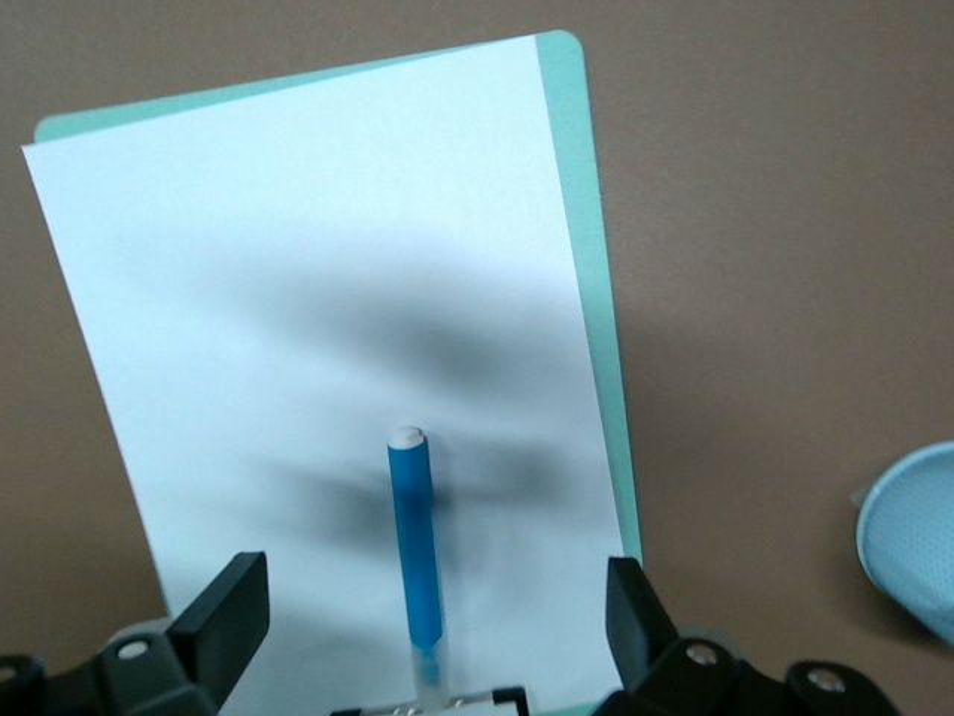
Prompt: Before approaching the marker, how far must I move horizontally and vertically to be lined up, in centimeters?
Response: 1.8 centimeters to the left, 1.1 centimeters up.

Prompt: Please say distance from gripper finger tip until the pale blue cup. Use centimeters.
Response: 20.0 centimeters.

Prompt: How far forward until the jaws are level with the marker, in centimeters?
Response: 8.1 centimeters.

